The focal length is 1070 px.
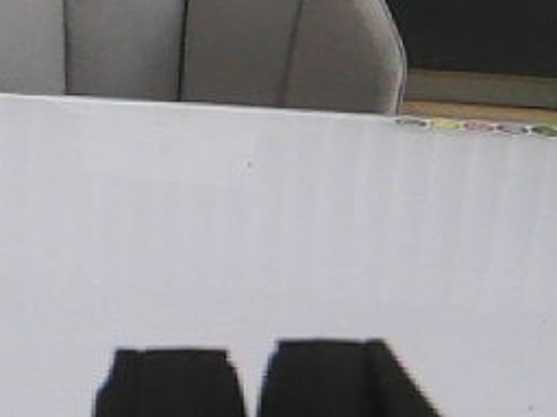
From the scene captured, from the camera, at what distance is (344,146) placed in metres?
0.81

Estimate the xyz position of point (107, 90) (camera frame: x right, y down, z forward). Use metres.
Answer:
(-0.185, -0.128, 1.144)

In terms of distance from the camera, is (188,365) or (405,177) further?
(405,177)

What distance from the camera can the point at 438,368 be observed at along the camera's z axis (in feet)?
1.75

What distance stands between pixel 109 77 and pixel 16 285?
1.968ft

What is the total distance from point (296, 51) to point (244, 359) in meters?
0.63

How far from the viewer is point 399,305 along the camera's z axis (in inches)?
23.18

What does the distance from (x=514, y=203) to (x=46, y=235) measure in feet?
1.03

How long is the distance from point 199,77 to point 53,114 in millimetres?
342

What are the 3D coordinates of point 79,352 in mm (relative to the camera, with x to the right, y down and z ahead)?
(-96, 69, 516)

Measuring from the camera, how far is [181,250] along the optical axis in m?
0.63

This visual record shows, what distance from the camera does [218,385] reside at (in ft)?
0.38

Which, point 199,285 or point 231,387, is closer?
point 231,387

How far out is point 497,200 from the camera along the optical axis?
2.413ft

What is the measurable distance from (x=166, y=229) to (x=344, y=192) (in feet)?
0.46

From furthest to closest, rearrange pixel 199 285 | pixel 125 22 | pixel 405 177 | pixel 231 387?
1. pixel 125 22
2. pixel 405 177
3. pixel 199 285
4. pixel 231 387

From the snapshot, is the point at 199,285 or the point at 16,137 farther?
the point at 16,137

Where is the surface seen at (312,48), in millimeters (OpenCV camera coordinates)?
(35, -164, 1089)

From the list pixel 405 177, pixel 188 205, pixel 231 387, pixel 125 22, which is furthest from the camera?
pixel 125 22

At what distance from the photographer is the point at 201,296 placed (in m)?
0.58

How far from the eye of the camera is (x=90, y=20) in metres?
1.13

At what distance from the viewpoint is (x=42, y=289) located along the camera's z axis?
569mm

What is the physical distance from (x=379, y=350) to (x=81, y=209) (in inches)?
22.00
